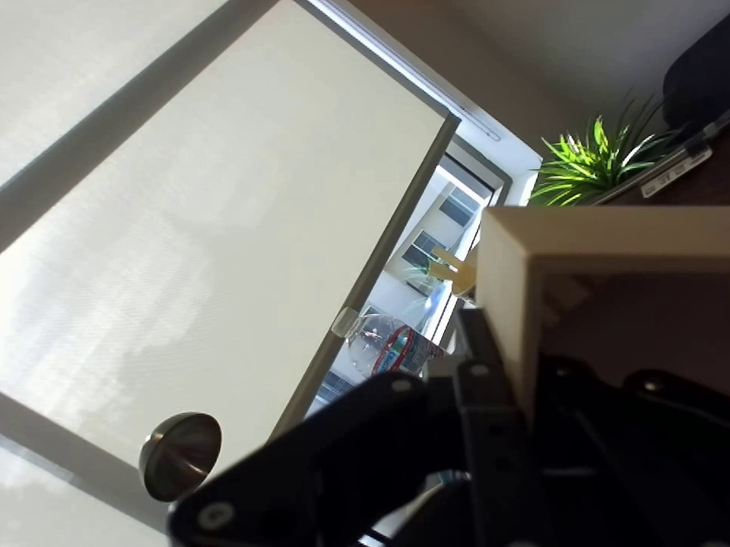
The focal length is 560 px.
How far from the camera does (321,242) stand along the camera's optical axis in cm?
139.0

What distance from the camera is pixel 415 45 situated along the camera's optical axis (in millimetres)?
1808

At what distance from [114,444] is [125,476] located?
0.202 ft

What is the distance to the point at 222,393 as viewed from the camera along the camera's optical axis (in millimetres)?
1142

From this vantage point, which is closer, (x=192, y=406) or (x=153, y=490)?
(x=153, y=490)

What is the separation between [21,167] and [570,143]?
4.650 feet

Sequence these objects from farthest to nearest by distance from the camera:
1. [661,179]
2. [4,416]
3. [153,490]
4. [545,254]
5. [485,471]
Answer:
[4,416] > [661,179] > [153,490] > [545,254] > [485,471]

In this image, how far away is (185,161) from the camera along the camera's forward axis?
4.211 ft

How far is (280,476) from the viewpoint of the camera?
9.3cm

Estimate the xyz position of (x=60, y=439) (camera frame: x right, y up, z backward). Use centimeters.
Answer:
(-52.6, -28.8, -99.2)

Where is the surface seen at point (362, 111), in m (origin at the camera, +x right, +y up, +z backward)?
(-0.006, 0.467, -1.612)

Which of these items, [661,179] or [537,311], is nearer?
[537,311]

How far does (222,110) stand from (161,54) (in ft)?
0.602

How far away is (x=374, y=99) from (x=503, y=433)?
1.648m

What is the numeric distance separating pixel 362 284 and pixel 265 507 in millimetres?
1304

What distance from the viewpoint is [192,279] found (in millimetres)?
1195

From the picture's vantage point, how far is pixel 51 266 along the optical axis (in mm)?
1081

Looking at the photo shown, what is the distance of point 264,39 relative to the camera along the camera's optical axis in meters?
1.523

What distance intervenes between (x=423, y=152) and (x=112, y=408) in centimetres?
109.1

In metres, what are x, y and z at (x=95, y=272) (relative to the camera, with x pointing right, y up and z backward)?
(-0.522, 0.002, -1.111)

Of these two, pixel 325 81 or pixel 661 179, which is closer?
pixel 661 179

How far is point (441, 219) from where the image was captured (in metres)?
2.095

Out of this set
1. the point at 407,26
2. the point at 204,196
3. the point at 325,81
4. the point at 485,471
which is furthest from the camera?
the point at 407,26
